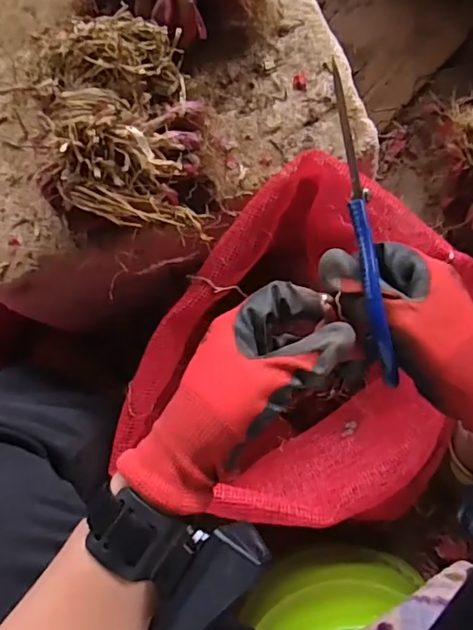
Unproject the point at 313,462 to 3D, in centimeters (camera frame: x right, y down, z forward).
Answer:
(8.4, 15.8, 56.3)

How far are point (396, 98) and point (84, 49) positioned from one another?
0.589m

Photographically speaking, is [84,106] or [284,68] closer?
[84,106]

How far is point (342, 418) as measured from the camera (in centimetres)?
57.5

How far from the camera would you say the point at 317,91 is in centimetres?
53.9

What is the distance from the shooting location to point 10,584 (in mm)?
330

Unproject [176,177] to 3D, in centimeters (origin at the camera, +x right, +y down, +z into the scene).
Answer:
(-5.5, -12.9, 48.4)

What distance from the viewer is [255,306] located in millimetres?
318

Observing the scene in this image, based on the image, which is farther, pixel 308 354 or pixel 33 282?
pixel 33 282

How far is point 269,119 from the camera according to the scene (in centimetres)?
53.7

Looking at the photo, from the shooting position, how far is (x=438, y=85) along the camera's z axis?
0.851m

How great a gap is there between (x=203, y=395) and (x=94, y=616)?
4.75 inches

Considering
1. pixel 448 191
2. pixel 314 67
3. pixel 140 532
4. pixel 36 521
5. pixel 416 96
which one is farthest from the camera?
pixel 416 96

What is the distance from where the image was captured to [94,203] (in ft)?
1.500

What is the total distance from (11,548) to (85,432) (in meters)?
0.165

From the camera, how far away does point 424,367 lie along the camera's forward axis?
29.6cm

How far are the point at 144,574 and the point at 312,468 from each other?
0.307 m

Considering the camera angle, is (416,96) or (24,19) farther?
(416,96)

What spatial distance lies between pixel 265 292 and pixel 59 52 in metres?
0.294

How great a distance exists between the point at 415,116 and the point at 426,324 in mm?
683

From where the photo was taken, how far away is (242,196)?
527 mm

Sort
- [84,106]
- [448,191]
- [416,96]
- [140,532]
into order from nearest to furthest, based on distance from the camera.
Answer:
[140,532]
[84,106]
[448,191]
[416,96]

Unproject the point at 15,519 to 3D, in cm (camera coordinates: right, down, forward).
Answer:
(-13.8, 12.9, 34.8)
